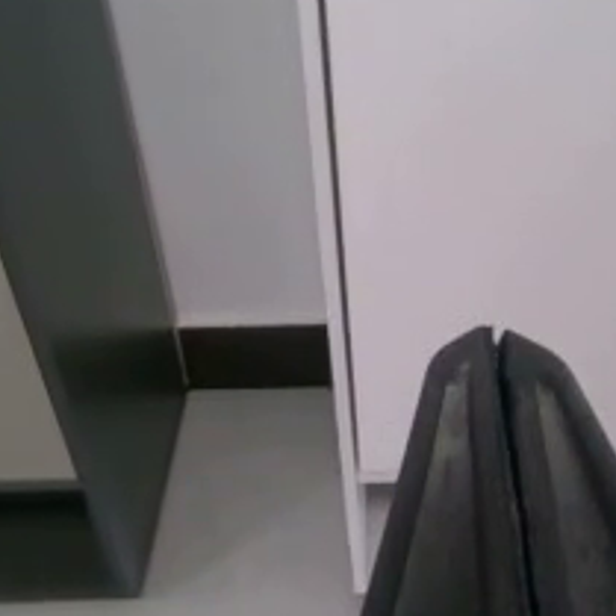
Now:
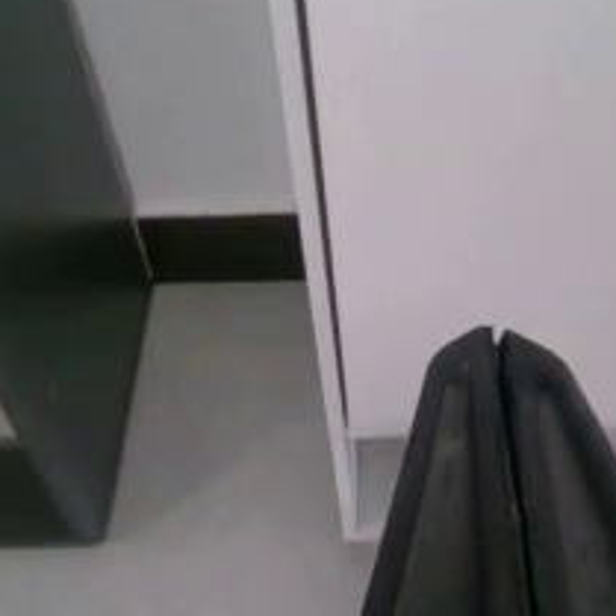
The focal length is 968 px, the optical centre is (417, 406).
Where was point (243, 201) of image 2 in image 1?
[270, 314]
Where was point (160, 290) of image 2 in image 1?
[194, 395]
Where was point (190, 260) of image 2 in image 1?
[221, 369]
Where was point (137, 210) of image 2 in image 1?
[179, 320]
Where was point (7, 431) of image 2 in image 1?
[69, 473]
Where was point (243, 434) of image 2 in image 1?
[265, 510]
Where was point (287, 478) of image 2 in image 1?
[303, 546]
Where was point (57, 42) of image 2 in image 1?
[127, 175]
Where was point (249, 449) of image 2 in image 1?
[270, 522]
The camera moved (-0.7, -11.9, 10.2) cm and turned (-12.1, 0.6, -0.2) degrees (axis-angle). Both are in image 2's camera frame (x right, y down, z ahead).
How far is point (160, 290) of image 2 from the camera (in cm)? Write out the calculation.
Same point in image 1: (194, 395)
Lens distortion: small
With the camera's turn undone = (194, 395) rotated by (12.1, -0.6, 0.2) degrees = (178, 186)
Disparity in y = 186 - 290 = -104 px
Pixels from centre = 186 - 406 = -220 px
Depth = (focal length · move down - pixels from centre · move ahead) / disparity = (968 · (-11.9) - (-220) · 10.2) / (-104) = (-11519.2 - (-2244)) / (-104) = -9275.2 / (-104) = 89.2 cm
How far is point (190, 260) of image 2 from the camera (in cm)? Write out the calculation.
Same point in image 1: (221, 369)
Lens distortion: small
With the camera's turn undone = (221, 369) rotated by (12.1, -0.6, 0.2) degrees = (205, 158)
Disparity in y = 158 - 260 = -102 px
Pixels from centre = 158 - 406 = -248 px
Depth = (focal length · move down - pixels from centre · move ahead) / disparity = (968 · (-11.9) - (-248) · 10.2) / (-102) = (-11519.2 - (-2529.6)) / (-102) = -8989.6 / (-102) = 88.1 cm
